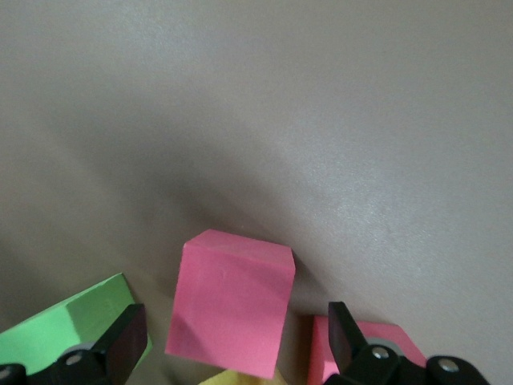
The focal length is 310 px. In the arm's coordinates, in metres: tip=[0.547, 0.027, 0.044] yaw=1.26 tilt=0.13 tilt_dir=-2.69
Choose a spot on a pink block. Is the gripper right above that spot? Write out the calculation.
Pink block: at (236, 278)
Where the gripper would land: (237, 306)
Error right in the picture ≈ 0.001 m
Error up in the picture ≈ 0.018 m
Picture right, in the arm's axes = (cos(yaw), sin(yaw)) = (cos(1.26), sin(1.26)) = (0.306, 0.952)
Picture up, in the arm's axes = (-sin(yaw), cos(yaw)) = (-0.952, 0.306)
Move = error right · picture right + error up · picture up = 0.001 · (0.306, 0.952) + 0.018 · (-0.952, 0.306) = (-0.017, 0.006) m
Target = tip + move = (0.547, 0.027) + (-0.017, 0.006) = (0.530, 0.033) m
Length of the move = √((-0.017)² + 0.006²) = 0.018 m
Lined up (within 0.02 m)? 0.018 < 0.02, so yes
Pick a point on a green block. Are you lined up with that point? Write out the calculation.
Green block: at (78, 320)
Where the gripper would land: (237, 306)
Error right in the picture ≈ -0.090 m
Error up in the picture ≈ -0.010 m
Picture right, in the arm's axes = (cos(yaw), sin(yaw)) = (cos(1.26), sin(1.26)) = (0.306, 0.952)
Picture up, in the arm's axes = (-sin(yaw), cos(yaw)) = (-0.952, 0.306)
Move = error right · picture right + error up · picture up = -0.090 · (0.306, 0.952) + (-0.010) · (-0.952, 0.306) = (-0.018, -0.089) m
Target = tip + move = (0.547, 0.027) + (-0.018, -0.089) = (0.529, -0.062) m
Length of the move = √((-0.018)² + (-0.089)²) = 0.091 m
Lined up (within 0.02 m)? 0.091 ≥ 0.02, so no
